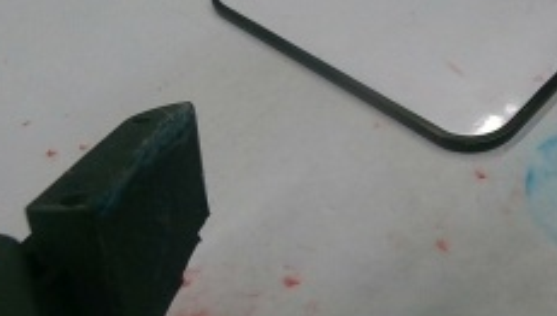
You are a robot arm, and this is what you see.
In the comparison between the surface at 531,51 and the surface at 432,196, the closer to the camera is the surface at 432,196.
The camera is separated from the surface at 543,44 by 18.8 cm.
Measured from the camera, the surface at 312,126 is 19.1 cm away.
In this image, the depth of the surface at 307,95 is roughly 20.2 cm.
